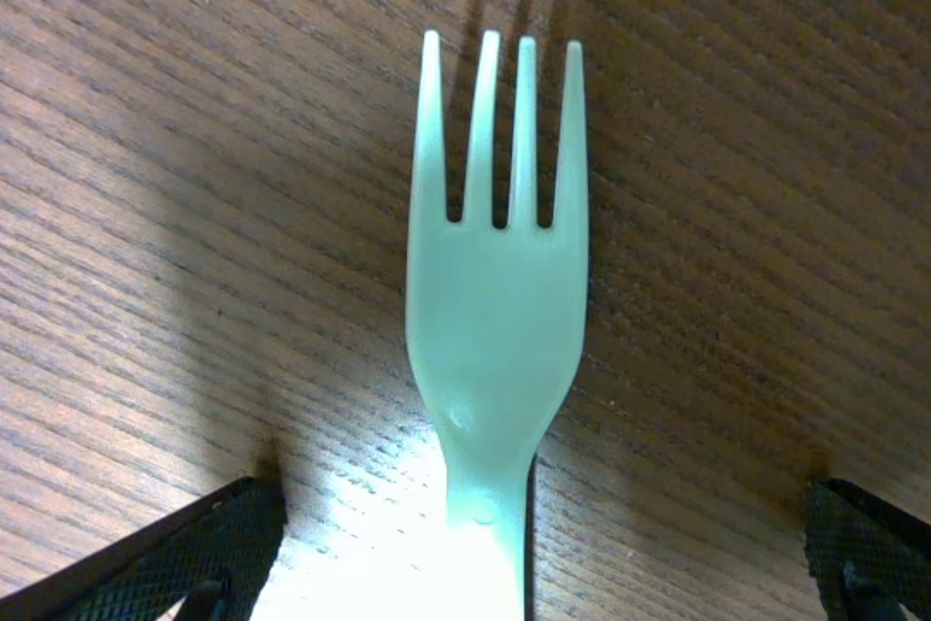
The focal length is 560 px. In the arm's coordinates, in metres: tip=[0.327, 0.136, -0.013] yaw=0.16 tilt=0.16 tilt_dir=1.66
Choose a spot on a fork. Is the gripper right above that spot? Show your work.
Fork: pixel (499, 278)
Going straight down, the gripper lands at: (530, 509)
Gap right in the picture ≈ -0.004 m
Gap up in the picture ≈ 0.041 m
Picture right, in the arm's axes = (cos(yaw), sin(yaw)) = (cos(0.16), sin(0.16)) = (0.987, 0.159)
Picture up, in the arm's axes = (-sin(yaw), cos(yaw)) = (-0.159, 0.987)
Move = gap right × picture right + gap up × picture up = -0.004 × (0.987, 0.159) + 0.041 × (-0.159, 0.987) = (-0.010, 0.040) m
Goal = tip + move = (0.327, 0.136) + (-0.010, 0.040) = (0.317, 0.176) m
Distance to move = √((-0.010)² + 0.040²) = 0.041 m
Lined up (within 0.02 m)? 0.041 ≥ 0.02, so no
